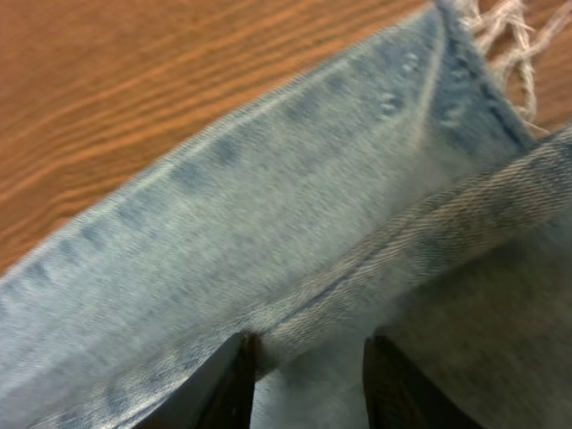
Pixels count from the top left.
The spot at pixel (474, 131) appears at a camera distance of 0.105m.
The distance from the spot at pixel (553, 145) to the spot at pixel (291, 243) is 0.077m.
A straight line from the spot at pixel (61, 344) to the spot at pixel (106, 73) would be 0.107m long.
